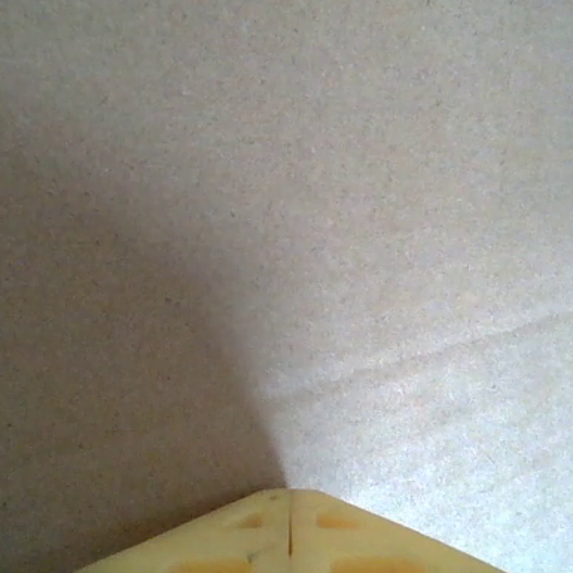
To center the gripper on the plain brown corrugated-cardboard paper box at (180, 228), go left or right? My answer: left.
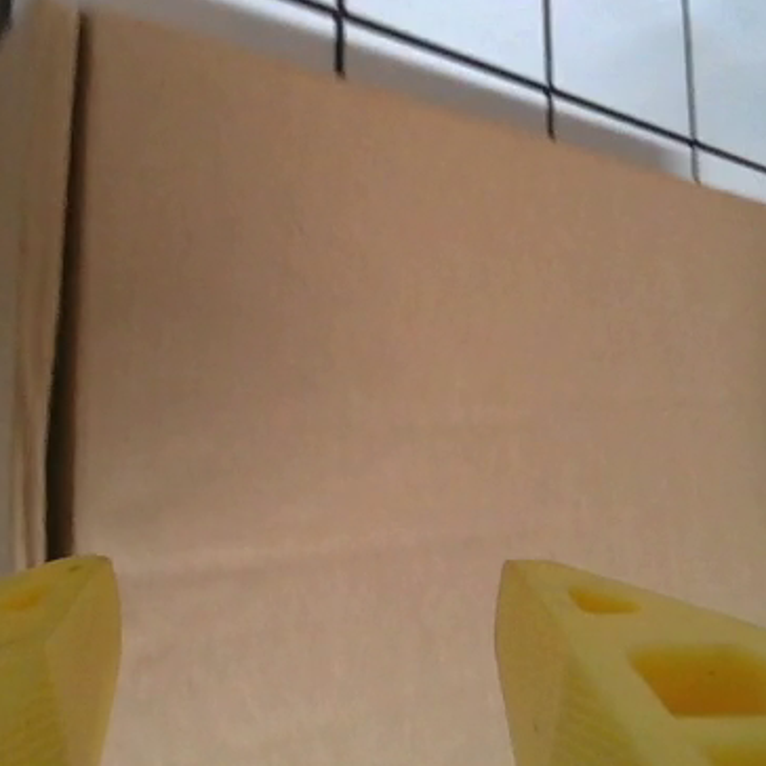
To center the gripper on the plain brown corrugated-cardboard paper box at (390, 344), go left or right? My answer: right.
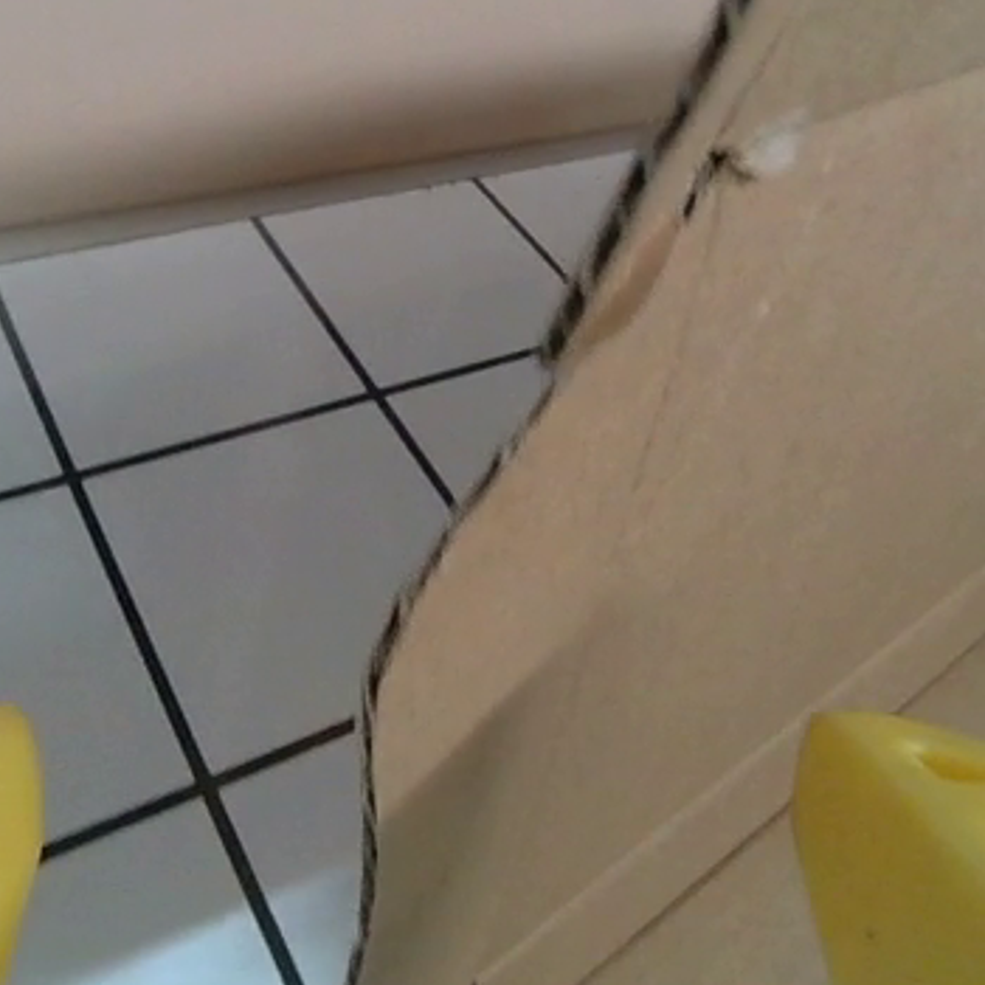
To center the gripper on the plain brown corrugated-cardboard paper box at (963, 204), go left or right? My answer: right.
